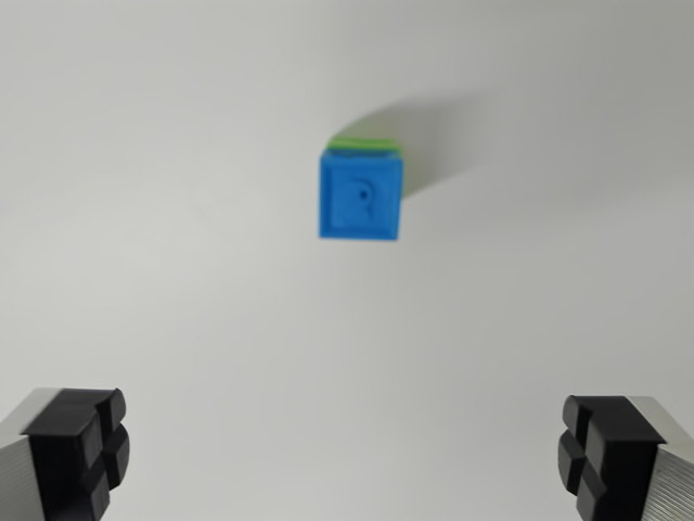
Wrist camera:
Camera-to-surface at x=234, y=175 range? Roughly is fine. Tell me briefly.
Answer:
460 mm.
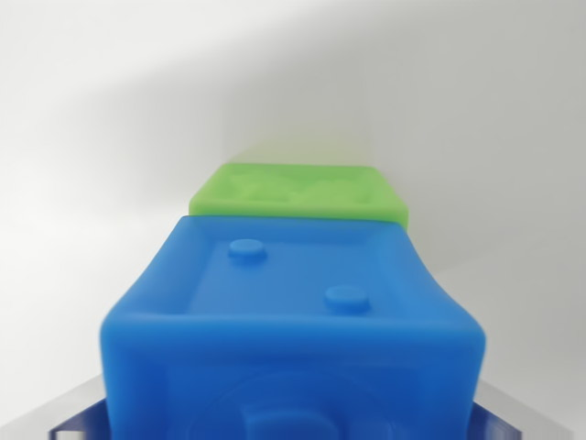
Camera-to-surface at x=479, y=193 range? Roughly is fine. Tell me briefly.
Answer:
167 mm.
